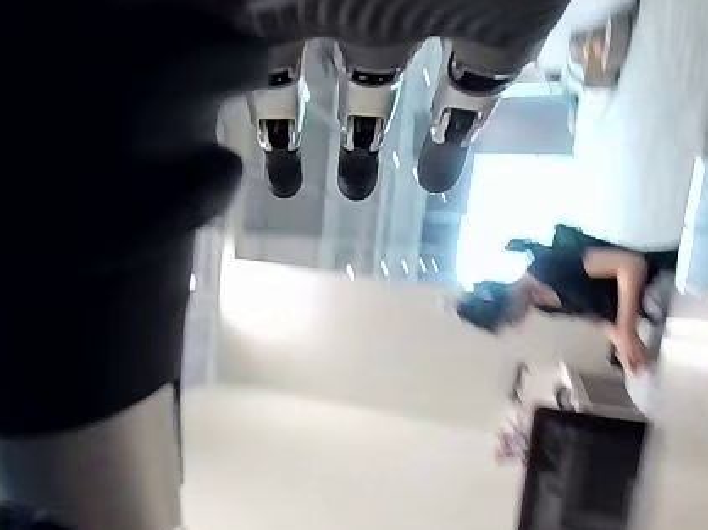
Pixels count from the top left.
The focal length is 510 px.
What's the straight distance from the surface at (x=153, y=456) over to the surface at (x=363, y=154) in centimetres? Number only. 15.2
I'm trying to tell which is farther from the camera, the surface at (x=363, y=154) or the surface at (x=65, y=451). surface at (x=363, y=154)
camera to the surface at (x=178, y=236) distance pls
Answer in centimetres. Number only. 5.8
